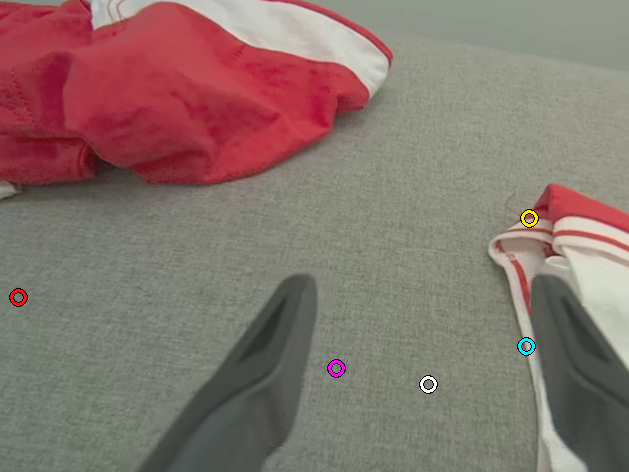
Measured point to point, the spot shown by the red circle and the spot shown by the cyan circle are 19 centimetres apart.
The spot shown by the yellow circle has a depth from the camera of 22 centimetres.
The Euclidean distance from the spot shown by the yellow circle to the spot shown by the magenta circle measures 11 centimetres.
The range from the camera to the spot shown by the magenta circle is 19 centimetres.
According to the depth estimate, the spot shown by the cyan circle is 19 centimetres from the camera.
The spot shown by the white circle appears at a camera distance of 18 centimetres.
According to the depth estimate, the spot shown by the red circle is 21 centimetres from the camera.
